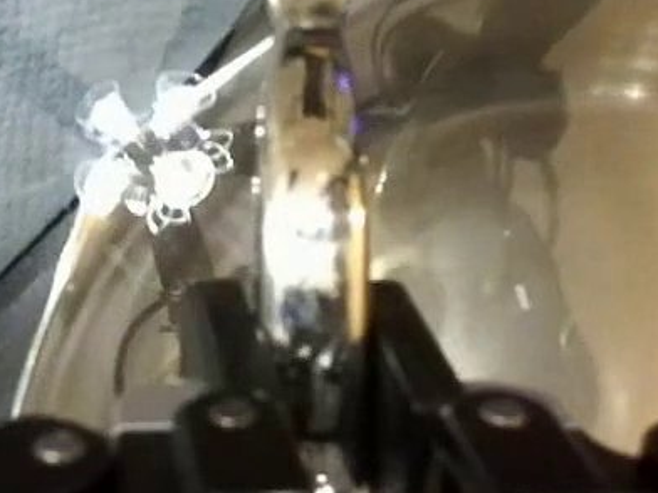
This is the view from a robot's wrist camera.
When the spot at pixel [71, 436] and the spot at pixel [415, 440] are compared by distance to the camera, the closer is the spot at pixel [71, 436].
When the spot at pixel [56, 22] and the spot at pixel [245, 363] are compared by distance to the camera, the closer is the spot at pixel [245, 363].
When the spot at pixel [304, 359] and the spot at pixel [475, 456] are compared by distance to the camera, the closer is the spot at pixel [475, 456].
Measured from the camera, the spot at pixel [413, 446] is 0.140 meters away.
